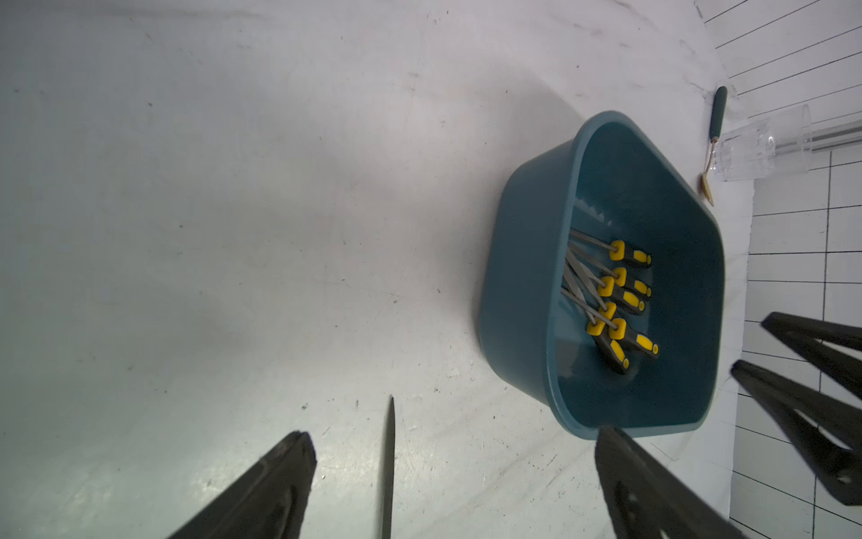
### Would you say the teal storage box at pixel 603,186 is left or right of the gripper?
Right.

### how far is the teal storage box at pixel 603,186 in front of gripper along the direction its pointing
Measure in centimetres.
16.5 centimetres.

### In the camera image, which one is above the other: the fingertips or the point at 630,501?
The fingertips.

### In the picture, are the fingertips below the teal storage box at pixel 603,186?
Yes.

